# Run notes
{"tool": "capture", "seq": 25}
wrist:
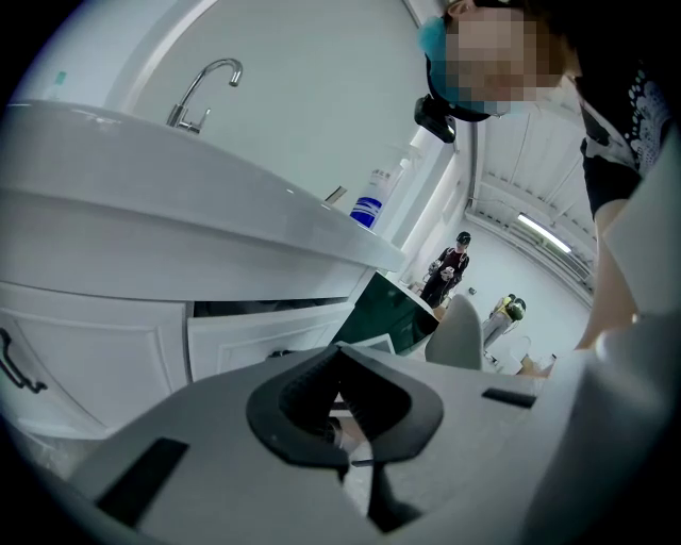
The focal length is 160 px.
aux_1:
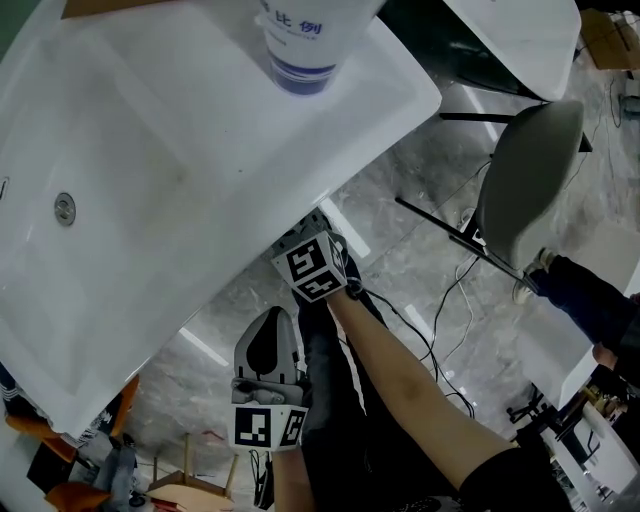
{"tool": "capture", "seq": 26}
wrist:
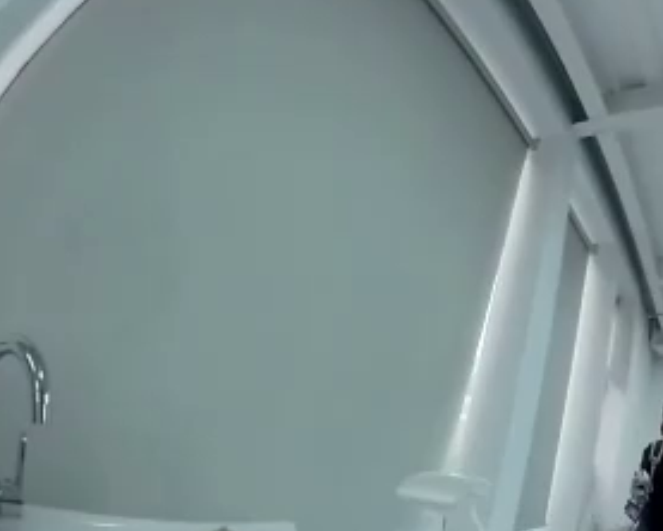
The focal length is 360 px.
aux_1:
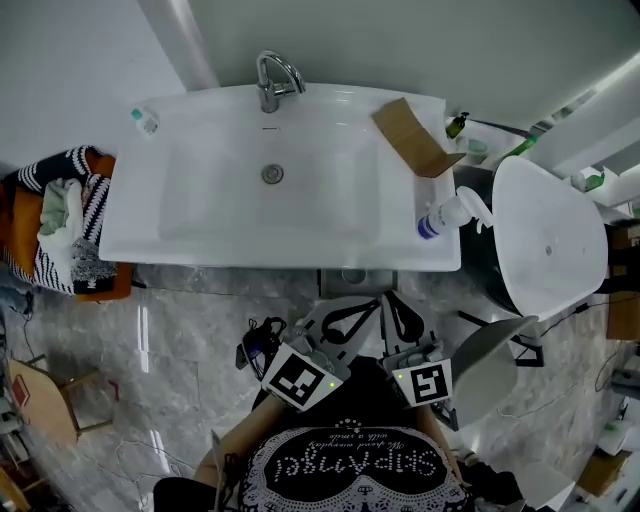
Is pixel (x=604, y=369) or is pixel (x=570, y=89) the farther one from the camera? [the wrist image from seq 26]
For pixel (x=604, y=369) versus pixel (x=570, y=89), the deeper object is pixel (x=604, y=369).

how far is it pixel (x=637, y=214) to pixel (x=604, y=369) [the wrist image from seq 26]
Measured in 3D, the distance from pixel (x=637, y=214) to pixel (x=604, y=369) is 1.17 m.

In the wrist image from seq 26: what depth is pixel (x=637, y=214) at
The estimated depth of pixel (x=637, y=214) from the camera is 1.97 m.

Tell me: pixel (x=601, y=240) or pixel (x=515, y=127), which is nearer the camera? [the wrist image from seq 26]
Of the two, pixel (x=601, y=240) and pixel (x=515, y=127), the one nearest the camera is pixel (x=515, y=127).

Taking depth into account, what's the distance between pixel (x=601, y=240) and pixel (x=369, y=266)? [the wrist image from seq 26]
The direct distance between pixel (x=601, y=240) and pixel (x=369, y=266) works out to 2.12 m.

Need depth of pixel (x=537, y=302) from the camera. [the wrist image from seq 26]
Relative to the camera, pixel (x=537, y=302) sits at a depth of 1.34 m.

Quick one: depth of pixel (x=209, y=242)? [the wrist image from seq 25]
From the lens, pixel (x=209, y=242) is about 0.12 m away.

